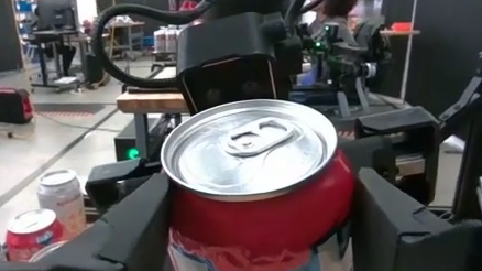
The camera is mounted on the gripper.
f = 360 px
how much to nudge the hand left or right for the red can near (x=34, y=227)
Give it in m. Return JSON. Use signs: + is right. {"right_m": -0.210}
Based on the hand-eye camera, up or down to aim at the red can near (x=34, y=227)? Return JSON. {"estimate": "down"}
if the hand moves 0.4 m straight ahead, does it still fall short of the red can near (x=34, y=227)
Return JSON. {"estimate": false}
